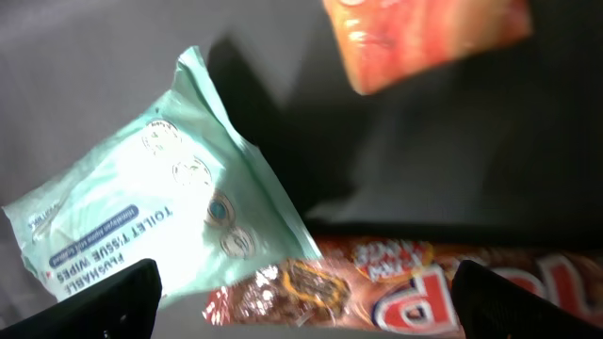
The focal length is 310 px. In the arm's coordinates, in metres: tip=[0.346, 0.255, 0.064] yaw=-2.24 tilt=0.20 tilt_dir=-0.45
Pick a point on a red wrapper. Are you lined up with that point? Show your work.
Red wrapper: at (375, 286)
Where the gripper would land: (303, 243)
Error right in the picture ≈ 0.029 m
Error up in the picture ≈ -0.020 m
Picture right, in the arm's axes = (cos(yaw), sin(yaw)) = (cos(-2.24), sin(-2.24)) = (-0.620, -0.784)
Picture up, in the arm's axes = (-sin(yaw), cos(yaw)) = (0.784, -0.620)
Move = error right * picture right + error up * picture up = 0.029 * (-0.620, -0.784) + (-0.020) * (0.784, -0.620) = (-0.034, -0.010) m
New position = tip + move = (0.346, 0.255) + (-0.034, -0.010) = (0.312, 0.245) m
Distance to move = sqrt((-0.034)^2 + (-0.010)^2) = 0.035 m
Lined up (within 0.02 m)? 0.035 >= 0.02, so no
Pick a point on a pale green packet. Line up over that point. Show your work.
Pale green packet: at (172, 198)
Where the gripper would land: (303, 243)
Error right in the picture ≈ -0.049 m
Error up in the picture ≈ 0.017 m
Picture right, in the arm's axes = (cos(yaw), sin(yaw)) = (cos(-2.24), sin(-2.24)) = (-0.620, -0.784)
Picture up, in the arm's axes = (-sin(yaw), cos(yaw)) = (0.784, -0.620)
Move = error right * picture right + error up * picture up = -0.049 * (-0.620, -0.784) + 0.017 * (0.784, -0.620) = (0.044, 0.028) m
New position = tip + move = (0.346, 0.255) + (0.044, 0.028) = (0.390, 0.283) m
Distance to move = sqrt(0.044^2 + 0.028^2) = 0.052 m
Lined up to begin with (within 0.02 m)? 0.052 >= 0.02, so no
